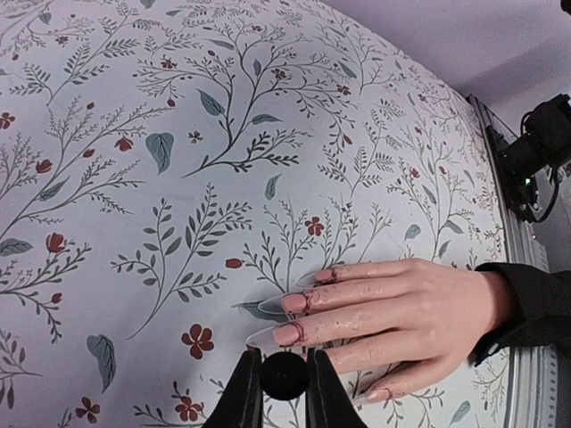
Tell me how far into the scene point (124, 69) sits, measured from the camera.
Around 8.2 inches
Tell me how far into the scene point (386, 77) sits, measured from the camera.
Around 14.7 inches
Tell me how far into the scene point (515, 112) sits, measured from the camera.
Around 20.8 inches
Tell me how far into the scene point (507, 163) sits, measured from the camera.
Around 15.1 inches
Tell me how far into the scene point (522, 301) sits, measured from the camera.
Around 6.5 inches
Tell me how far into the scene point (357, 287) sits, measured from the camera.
Around 6.4 inches
